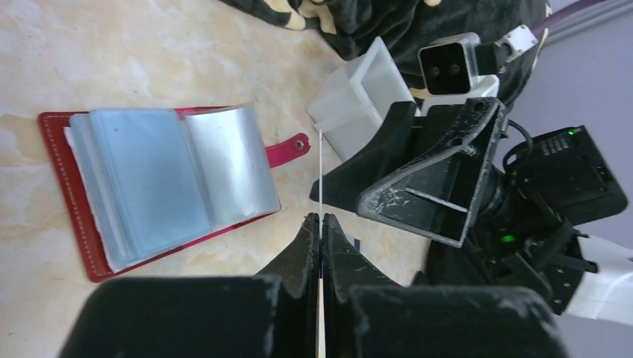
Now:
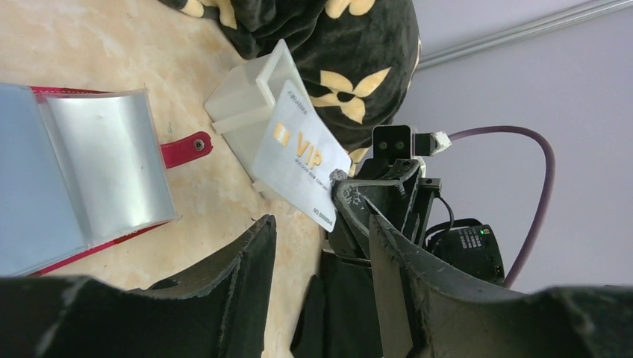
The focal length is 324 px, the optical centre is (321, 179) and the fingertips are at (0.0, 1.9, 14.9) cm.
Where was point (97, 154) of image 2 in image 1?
[218, 157]
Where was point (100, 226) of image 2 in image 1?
[221, 214]
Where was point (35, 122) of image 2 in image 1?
[177, 135]
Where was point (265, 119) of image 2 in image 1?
[360, 117]
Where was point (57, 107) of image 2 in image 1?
[191, 123]
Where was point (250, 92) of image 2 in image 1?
[348, 92]
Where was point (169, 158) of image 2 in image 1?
[275, 158]
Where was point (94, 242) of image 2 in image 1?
[217, 227]
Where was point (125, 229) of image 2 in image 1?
[239, 217]
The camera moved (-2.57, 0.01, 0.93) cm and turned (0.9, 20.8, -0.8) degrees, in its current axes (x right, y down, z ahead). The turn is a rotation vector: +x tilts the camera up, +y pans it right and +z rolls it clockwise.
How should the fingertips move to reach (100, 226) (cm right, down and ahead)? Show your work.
Same point in image 1: (221, 214)
Lens distortion: small, but there's too little parallax to triangulate reliably
Estimated depth ≈ 19.8 cm
Right of the camera ≈ -13.7 cm
Down from the camera ≈ 2.9 cm
Offset = (right, down, depth) − fingertips = (-13.7, 2.9, 19.8) − (0.0, 1.9, 14.9) = (-13.7, 1.0, 4.9) cm
Would the fingertips close on that exact spot? no
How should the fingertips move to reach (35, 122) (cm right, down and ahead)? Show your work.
Same point in image 1: (177, 135)
Lens distortion: small, but there's too little parallax to triangulate reliably
Estimated depth ≈ 17.2 cm
Right of the camera ≈ -15.5 cm
Down from the camera ≈ -3.0 cm
Offset = (right, down, depth) − fingertips = (-15.5, -3.0, 17.2) − (0.0, 1.9, 14.9) = (-15.5, -4.9, 2.3) cm
Would the fingertips close on that exact spot? no
